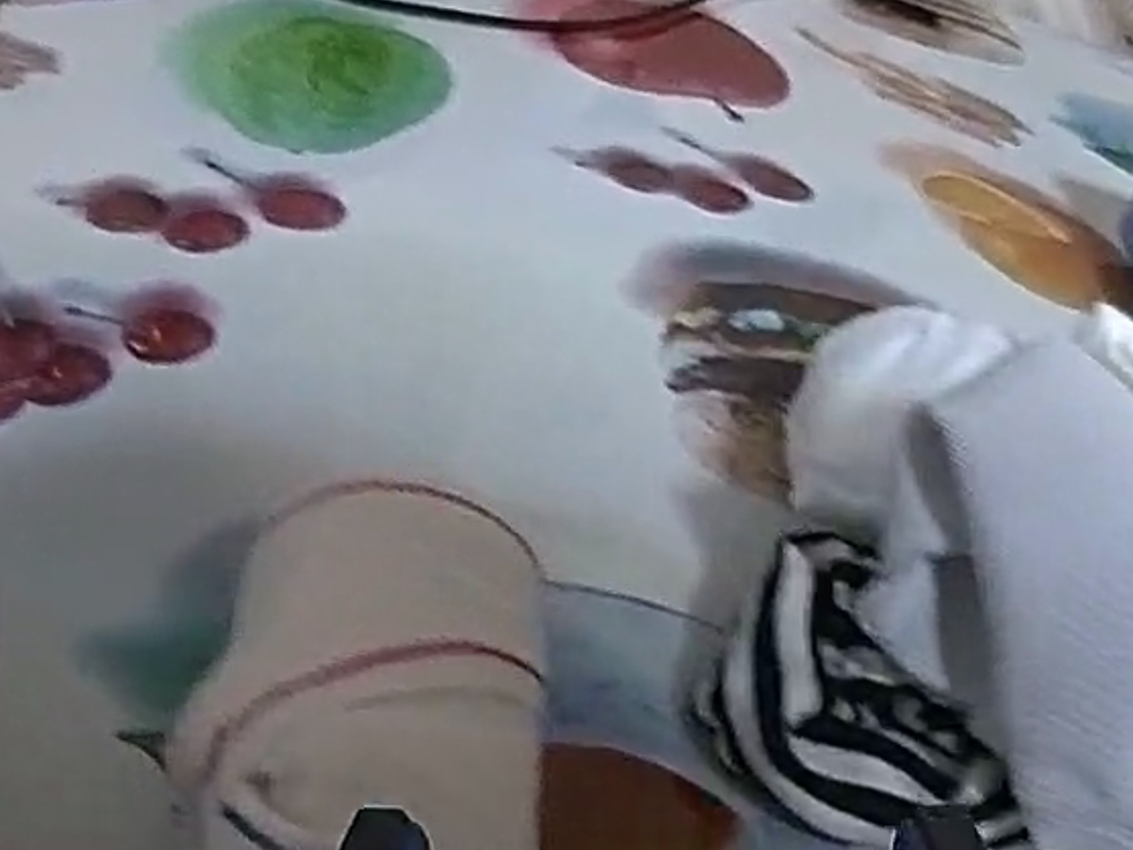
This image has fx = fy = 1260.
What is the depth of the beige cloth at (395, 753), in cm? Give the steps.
True size ~ 4.6 cm
Edges: (167, 747), (539, 757)
Size in pixels = sqrt((539 - 167)**2 + (757 - 747)**2) = 372 px
Depth = focal length * true size / size in pixels = 1260 * 4.6 / 372 = 15.6 cm
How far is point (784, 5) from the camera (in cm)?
46.7
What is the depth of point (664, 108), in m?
0.370
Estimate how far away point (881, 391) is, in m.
0.225
